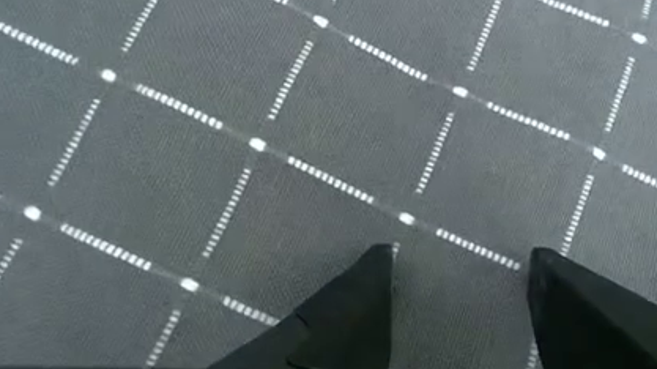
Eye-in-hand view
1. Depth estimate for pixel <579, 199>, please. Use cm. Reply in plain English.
Close to 11.3 cm.
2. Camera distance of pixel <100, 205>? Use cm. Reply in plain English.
It's about 11.6 cm away.
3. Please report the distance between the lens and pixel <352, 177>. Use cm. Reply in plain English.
I'd say 11.6 cm.
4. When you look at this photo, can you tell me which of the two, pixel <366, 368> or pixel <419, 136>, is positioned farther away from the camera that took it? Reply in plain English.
pixel <419, 136>
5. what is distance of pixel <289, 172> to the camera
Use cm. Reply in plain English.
About 11.7 cm.
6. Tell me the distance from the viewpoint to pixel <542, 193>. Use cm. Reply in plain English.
Its depth is about 11.4 cm.
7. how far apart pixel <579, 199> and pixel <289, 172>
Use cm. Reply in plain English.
Somewhere around 6.8 cm.
